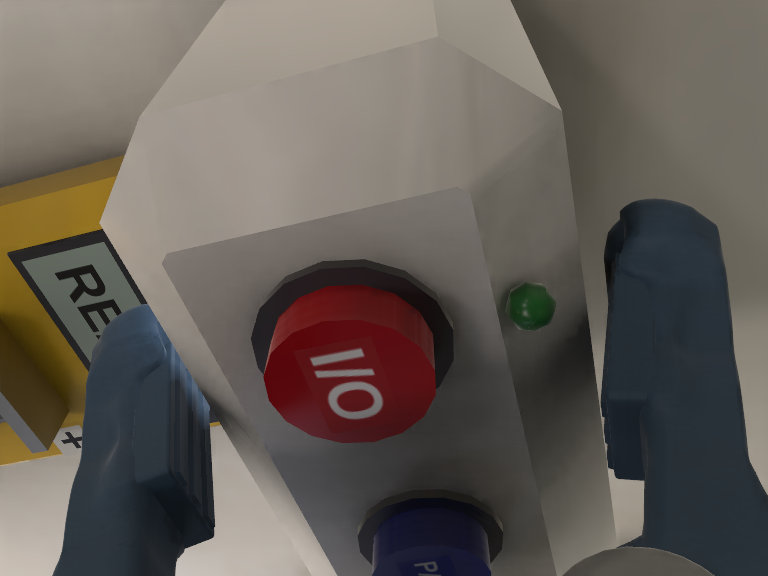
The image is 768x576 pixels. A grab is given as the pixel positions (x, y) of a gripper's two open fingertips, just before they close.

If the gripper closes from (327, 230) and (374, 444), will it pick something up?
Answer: Yes

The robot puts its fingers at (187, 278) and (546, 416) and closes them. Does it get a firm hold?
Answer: No

